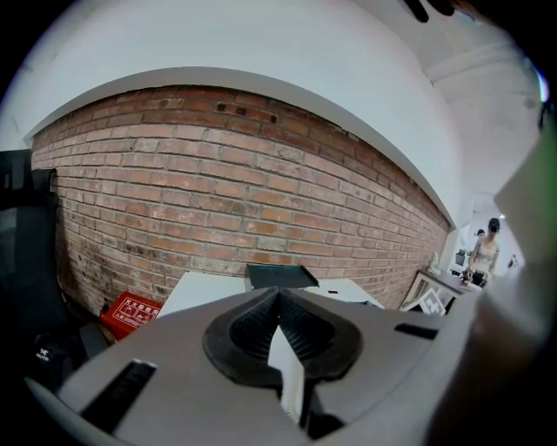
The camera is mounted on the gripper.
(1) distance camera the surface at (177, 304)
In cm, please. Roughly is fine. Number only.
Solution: 29
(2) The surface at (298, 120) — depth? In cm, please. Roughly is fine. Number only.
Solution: 43
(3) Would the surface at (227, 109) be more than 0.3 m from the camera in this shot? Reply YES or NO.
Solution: YES.
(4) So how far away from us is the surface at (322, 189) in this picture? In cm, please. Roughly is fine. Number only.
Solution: 51
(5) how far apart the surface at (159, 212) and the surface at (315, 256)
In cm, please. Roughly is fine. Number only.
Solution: 66
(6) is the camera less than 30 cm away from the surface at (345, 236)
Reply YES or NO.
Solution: NO.
